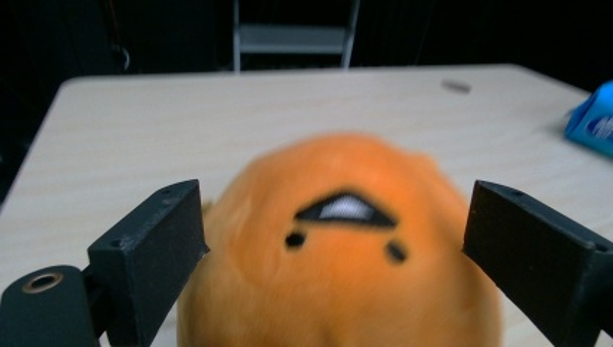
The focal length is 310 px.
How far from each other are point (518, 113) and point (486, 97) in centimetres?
5.5

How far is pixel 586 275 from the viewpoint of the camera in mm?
63

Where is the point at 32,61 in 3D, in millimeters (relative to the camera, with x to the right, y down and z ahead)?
(-989, -406, 1125)

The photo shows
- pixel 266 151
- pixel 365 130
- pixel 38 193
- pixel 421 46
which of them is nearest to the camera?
pixel 38 193

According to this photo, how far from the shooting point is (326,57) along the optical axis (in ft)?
6.952

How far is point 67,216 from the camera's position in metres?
0.217

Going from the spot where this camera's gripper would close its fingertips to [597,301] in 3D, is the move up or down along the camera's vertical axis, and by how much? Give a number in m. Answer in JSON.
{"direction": "down", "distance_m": 0.019}

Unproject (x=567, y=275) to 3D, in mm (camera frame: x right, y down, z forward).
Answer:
(55, 21, 66)

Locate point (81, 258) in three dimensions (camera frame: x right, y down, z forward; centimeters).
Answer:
(-13.9, 5.2, 19.2)

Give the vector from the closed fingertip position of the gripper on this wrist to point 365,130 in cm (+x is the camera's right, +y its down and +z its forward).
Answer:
(5.8, -5.7, 24.7)

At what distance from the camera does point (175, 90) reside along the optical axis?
0.395 meters

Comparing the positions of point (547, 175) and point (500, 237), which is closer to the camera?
point (500, 237)

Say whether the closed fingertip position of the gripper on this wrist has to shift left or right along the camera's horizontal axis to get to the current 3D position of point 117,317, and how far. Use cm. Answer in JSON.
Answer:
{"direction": "left", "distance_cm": 4.7}

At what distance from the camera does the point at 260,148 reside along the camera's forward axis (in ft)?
1.016

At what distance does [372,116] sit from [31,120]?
1.346 meters

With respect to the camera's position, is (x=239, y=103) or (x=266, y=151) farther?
(x=239, y=103)

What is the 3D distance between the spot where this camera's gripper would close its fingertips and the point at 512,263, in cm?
5.7

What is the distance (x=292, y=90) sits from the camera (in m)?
0.430

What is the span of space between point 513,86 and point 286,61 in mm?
1720

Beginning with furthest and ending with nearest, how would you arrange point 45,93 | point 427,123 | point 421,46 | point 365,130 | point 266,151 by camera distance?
point 421,46 → point 45,93 → point 427,123 → point 365,130 → point 266,151

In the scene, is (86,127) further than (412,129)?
No

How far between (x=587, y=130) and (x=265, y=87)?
400 millimetres

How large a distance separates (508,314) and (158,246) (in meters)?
0.208

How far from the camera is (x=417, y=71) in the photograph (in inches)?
21.95

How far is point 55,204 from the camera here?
224 millimetres

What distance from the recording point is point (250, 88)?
1.383ft

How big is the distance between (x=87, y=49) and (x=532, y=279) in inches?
64.52
